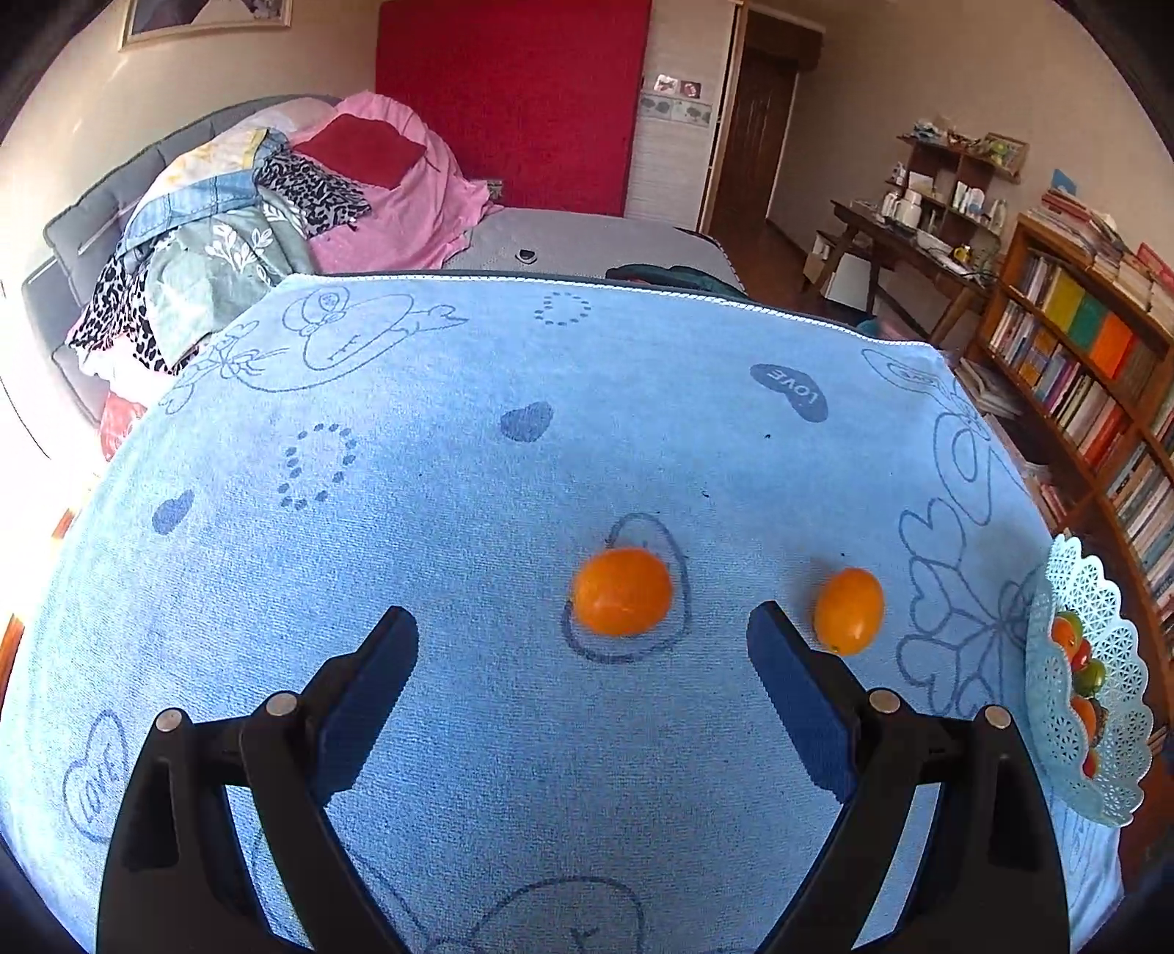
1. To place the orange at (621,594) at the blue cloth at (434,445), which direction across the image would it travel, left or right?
Left.
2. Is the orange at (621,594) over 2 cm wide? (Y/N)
Y.
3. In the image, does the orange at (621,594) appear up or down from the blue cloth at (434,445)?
Down.
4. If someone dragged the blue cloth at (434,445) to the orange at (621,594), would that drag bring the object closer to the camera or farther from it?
Closer.
